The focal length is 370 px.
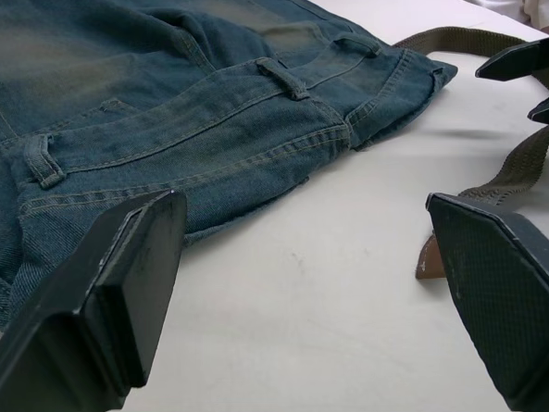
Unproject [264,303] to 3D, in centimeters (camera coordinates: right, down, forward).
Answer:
(-0.6, 5.2, 19.5)

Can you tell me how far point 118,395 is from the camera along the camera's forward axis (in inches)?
2.57

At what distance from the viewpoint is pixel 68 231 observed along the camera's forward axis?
0.620 feet

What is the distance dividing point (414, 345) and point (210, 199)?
141mm

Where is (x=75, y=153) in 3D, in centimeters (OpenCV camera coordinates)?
(-13.0, -3.4, 23.2)

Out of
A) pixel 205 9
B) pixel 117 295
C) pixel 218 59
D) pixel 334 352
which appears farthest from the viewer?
pixel 205 9

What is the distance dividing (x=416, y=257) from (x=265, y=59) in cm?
19.0

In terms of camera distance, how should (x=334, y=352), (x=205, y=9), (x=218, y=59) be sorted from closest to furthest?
(x=334, y=352), (x=218, y=59), (x=205, y=9)

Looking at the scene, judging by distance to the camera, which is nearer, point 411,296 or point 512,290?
point 512,290

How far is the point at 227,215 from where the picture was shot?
220 millimetres

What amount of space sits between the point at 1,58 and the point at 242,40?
0.21m

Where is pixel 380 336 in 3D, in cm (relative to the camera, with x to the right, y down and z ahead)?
(5.5, 6.9, 19.0)

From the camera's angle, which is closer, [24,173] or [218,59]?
[24,173]

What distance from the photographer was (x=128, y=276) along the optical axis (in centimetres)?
6.0

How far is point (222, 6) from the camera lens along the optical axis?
1.435 feet

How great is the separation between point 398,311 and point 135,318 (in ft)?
0.56

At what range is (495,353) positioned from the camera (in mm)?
71

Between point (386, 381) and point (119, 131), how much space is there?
0.749 feet

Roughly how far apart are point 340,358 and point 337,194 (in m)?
0.12

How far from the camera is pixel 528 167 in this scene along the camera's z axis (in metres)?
0.29

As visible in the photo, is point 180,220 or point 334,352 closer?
point 180,220

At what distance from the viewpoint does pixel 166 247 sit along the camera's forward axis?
0.264ft

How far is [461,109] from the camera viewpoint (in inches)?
14.53
